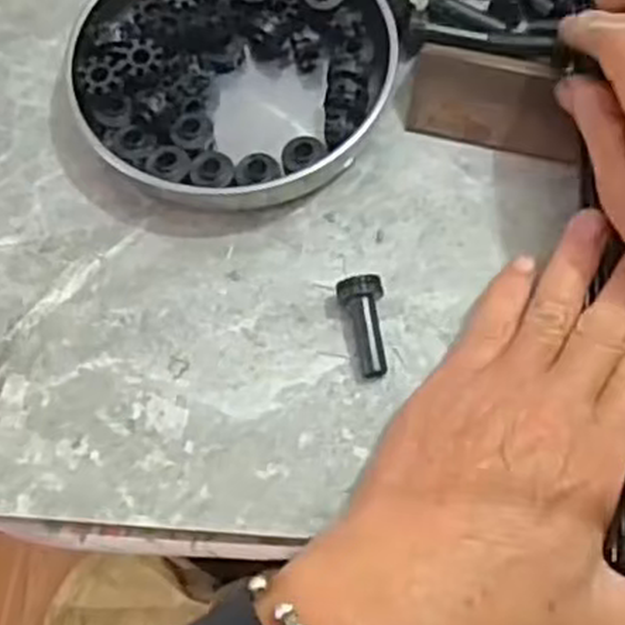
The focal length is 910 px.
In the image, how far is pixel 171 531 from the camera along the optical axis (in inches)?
13.77

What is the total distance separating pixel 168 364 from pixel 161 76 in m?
0.127

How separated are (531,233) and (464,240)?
28 millimetres

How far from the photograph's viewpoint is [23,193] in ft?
1.302

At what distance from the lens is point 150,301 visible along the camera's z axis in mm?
374

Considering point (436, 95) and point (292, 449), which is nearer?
point (292, 449)

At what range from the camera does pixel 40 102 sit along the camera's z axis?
41.7 centimetres

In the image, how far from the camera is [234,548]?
13.64 inches

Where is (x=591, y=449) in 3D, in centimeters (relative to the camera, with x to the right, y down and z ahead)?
(9.0, 4.3, 29.5)

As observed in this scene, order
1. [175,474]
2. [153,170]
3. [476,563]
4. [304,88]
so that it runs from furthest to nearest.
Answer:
[304,88] > [153,170] > [175,474] > [476,563]

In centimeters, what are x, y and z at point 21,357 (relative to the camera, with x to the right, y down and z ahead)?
(-11.4, 1.7, 36.8)

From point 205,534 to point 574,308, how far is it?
0.159 m

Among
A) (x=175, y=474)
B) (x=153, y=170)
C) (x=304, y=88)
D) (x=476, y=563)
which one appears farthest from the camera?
(x=304, y=88)

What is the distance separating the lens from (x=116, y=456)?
351mm

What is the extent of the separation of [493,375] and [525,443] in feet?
0.102

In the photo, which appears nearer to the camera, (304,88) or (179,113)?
(179,113)

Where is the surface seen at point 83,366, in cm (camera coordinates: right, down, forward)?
(-8.9, 2.0, 36.5)

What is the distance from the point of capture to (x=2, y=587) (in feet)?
3.705

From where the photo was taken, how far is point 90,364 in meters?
0.365

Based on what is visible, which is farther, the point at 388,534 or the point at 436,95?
the point at 436,95

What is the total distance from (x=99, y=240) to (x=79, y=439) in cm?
8.4

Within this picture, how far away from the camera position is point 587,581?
29.7 centimetres

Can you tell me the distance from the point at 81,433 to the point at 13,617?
0.869 meters
